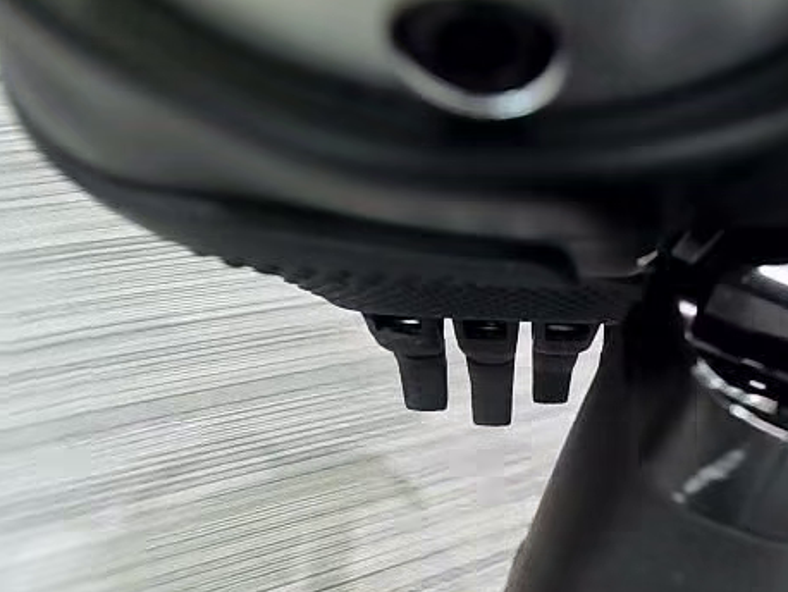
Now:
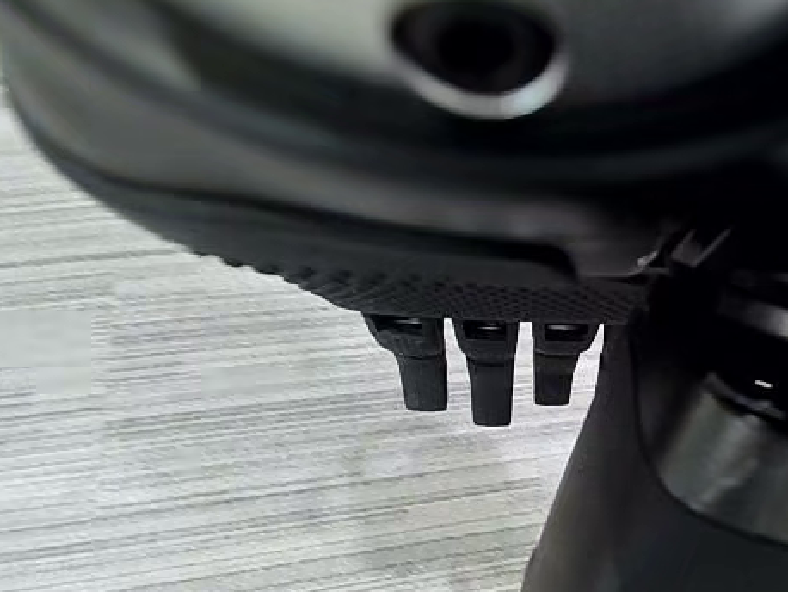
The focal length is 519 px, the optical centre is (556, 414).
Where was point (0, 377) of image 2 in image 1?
out of view
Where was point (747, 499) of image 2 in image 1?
on the gripper
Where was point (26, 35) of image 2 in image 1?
on the gripper
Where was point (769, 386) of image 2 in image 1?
on the gripper
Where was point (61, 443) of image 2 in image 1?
out of view
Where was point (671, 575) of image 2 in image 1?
on the gripper
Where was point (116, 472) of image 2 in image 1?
[26, 334]
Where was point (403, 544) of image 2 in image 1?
[345, 372]
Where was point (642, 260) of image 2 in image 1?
on the gripper
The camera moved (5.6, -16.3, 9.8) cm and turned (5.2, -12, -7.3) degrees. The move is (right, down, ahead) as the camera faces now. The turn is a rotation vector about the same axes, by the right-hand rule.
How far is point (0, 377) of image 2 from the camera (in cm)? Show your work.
In image 1: out of view, so can't triangulate
Depth ≈ 61.0 cm
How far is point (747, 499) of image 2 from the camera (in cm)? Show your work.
In image 1: it moves with the camera, so can't triangulate
Depth ≈ 6.2 cm
